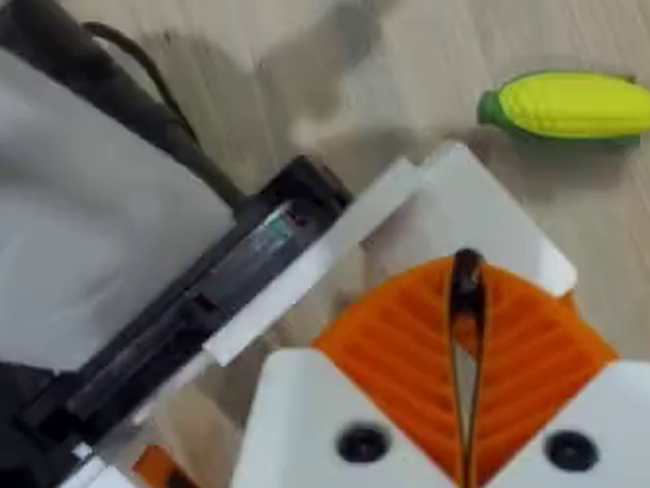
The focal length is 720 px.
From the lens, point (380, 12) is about 36 cm away.
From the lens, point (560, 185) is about 36 cm away.
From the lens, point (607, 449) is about 13 cm away.
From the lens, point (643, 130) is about 33 cm away.
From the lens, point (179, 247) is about 18 cm away.
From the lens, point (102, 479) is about 21 cm away.
